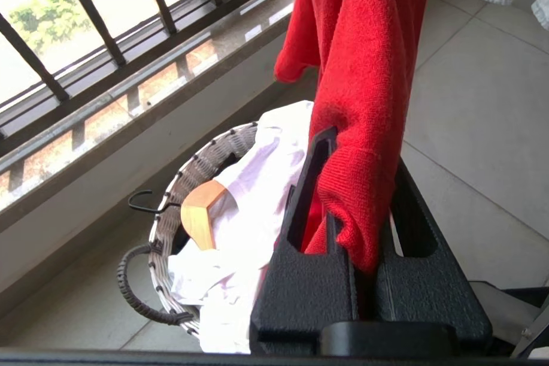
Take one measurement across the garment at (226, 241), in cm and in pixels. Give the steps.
Actual span ≈ 36.8 cm
Edge pixels: (200, 337), (263, 114)
Span in the image = √((263 − 200)² + (337 − 114)²) = 232 px
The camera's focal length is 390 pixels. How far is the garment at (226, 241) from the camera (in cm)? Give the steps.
Distance = focal length × actual span / span in the image = 390 × 36.8 / 232 = 61.9 cm
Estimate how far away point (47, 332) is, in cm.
83.0
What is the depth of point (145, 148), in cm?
87.8
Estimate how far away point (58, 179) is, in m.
0.76
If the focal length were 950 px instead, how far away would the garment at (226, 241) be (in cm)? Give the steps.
Distance = focal length × actual span / span in the image = 950 × 36.8 / 232 = 150.7 cm
